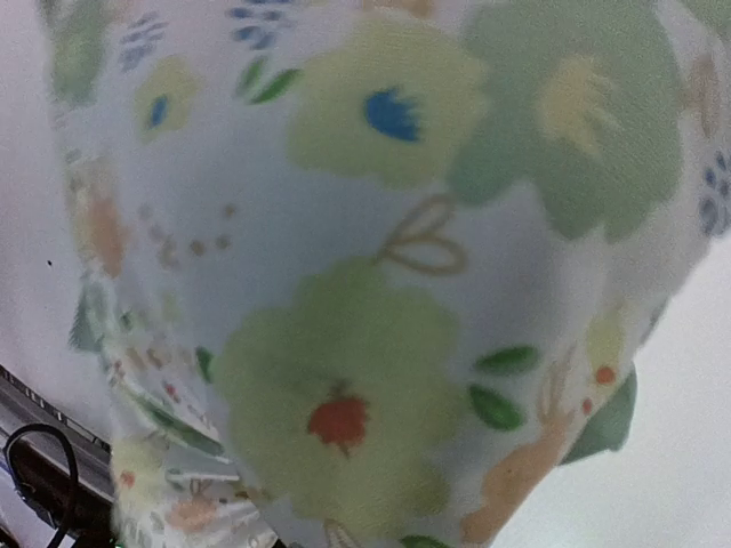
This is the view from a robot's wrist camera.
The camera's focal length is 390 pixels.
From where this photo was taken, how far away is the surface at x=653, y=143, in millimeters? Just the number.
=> 97
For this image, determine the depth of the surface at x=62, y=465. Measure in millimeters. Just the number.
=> 168
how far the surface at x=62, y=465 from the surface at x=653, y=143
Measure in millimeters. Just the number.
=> 327
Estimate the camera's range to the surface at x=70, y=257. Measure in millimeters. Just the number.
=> 137
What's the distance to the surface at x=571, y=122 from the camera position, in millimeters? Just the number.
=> 98
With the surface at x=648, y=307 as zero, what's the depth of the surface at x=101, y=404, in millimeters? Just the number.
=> 45
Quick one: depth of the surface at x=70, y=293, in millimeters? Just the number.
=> 142
